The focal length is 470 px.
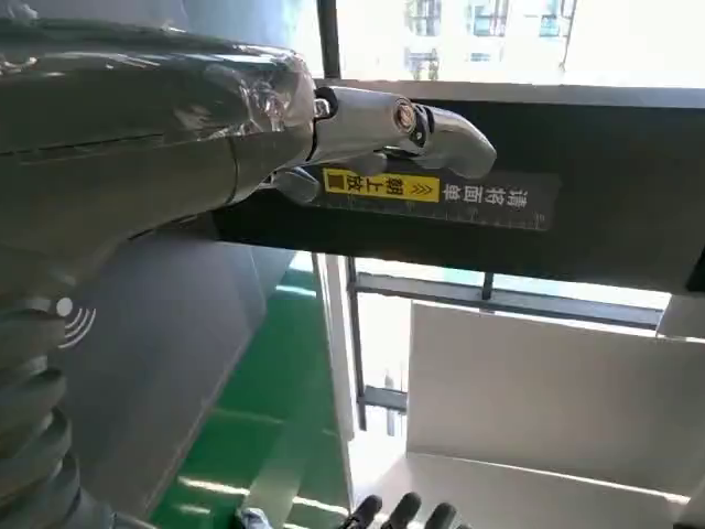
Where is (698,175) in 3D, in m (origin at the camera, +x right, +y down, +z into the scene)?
(0.228, -0.059, 0.302)

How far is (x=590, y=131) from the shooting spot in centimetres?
30.8

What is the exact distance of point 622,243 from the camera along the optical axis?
346mm

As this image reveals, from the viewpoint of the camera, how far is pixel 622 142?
305 mm

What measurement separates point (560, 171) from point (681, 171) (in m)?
0.07

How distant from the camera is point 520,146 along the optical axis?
328 mm

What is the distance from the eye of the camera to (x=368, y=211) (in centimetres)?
40.0

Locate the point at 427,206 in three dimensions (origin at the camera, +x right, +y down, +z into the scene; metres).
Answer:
(0.061, -0.047, 0.380)

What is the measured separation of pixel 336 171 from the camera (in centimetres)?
38.8

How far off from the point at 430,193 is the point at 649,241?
6.50 inches

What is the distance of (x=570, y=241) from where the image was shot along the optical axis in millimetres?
359

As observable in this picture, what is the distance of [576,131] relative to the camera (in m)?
0.31

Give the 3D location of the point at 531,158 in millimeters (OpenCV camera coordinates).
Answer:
(127, -75, 331)

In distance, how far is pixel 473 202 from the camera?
36.5 centimetres
